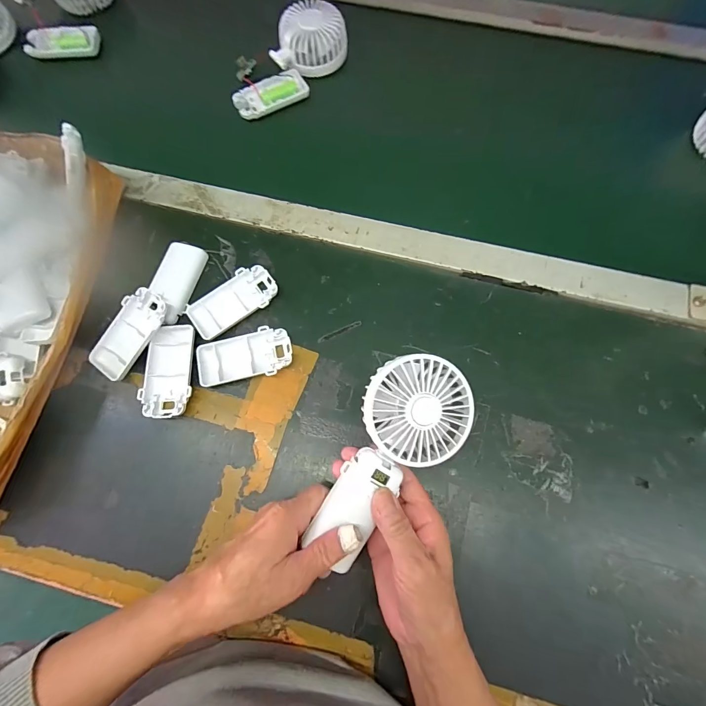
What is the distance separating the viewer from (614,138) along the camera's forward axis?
0.54 meters

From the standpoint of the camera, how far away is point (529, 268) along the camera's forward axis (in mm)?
398

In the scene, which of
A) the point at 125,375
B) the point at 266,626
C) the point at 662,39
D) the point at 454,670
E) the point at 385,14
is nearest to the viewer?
the point at 454,670

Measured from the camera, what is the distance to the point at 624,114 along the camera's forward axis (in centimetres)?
52.5

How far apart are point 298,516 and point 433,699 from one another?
0.16m

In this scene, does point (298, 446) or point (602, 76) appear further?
point (602, 76)

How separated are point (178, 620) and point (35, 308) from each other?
1.060ft

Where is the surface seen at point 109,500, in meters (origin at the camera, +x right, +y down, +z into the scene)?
(-0.233, 0.141, 0.343)

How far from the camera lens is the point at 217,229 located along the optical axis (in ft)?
1.38

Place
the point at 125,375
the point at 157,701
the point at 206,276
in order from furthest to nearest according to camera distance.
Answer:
the point at 206,276, the point at 125,375, the point at 157,701

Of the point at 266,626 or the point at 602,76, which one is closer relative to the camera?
the point at 266,626

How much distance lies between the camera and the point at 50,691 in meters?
0.22

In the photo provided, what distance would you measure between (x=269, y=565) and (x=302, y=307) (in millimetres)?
249

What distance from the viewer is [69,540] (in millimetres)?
335

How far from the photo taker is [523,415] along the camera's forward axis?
0.36 meters

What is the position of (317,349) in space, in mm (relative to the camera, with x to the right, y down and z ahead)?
(-38, -3, 384)

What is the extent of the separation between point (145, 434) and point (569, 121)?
28.67 inches

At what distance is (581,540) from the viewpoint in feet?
1.07

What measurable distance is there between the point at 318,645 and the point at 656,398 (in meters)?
0.40

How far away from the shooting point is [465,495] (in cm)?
34.1

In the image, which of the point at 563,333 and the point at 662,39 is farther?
the point at 662,39

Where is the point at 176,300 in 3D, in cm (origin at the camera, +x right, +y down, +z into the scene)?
(-19.3, -5.7, 39.0)

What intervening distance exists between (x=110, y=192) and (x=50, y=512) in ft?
1.11
